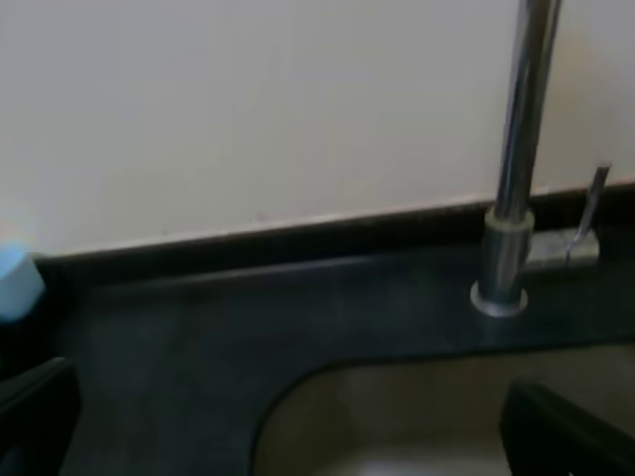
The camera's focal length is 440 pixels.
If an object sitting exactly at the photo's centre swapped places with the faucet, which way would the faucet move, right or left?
left
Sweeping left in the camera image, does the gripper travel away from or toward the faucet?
away from
